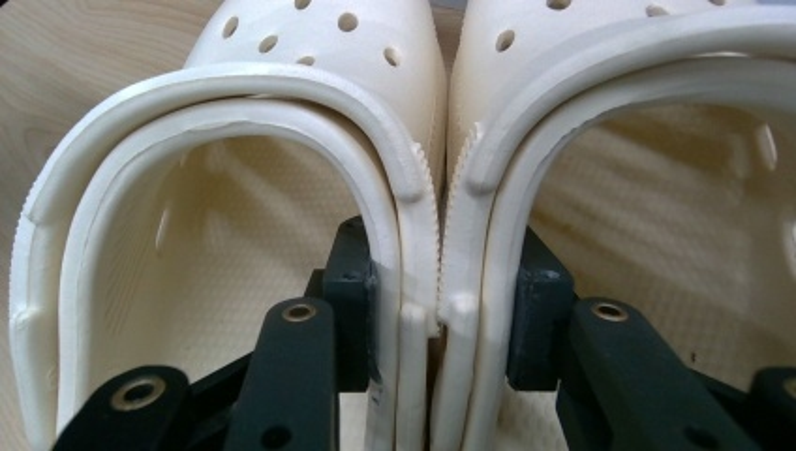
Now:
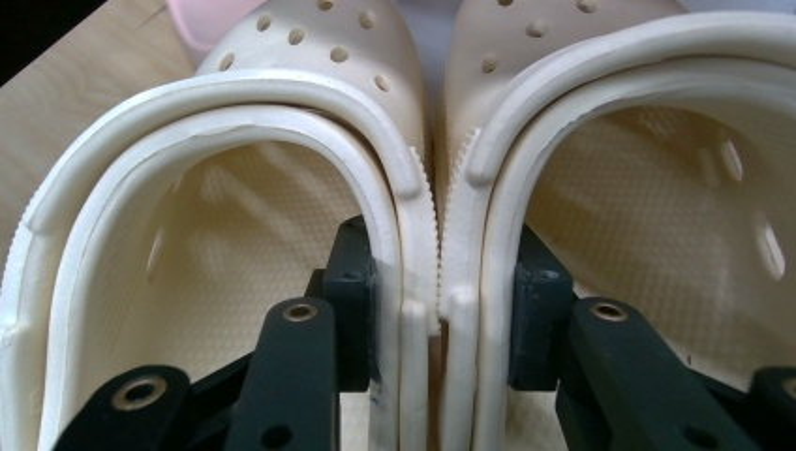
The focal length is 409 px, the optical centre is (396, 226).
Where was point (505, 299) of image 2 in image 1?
moved
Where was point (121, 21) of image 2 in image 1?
out of view
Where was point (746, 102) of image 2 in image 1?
moved
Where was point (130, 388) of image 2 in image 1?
on the gripper
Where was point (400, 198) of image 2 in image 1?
moved
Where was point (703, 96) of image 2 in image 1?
moved
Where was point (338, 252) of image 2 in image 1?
on the gripper
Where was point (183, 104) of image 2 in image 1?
moved
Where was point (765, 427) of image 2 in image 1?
on the gripper
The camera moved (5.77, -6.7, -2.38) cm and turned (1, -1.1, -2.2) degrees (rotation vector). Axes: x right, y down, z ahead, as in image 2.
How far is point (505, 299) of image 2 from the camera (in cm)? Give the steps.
Same point in image 1: it moved, so can't triangulate
Estimated depth: about 8.1 cm
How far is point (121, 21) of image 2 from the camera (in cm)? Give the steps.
Same point in image 1: out of view, so can't triangulate
Estimated depth: about 36.1 cm
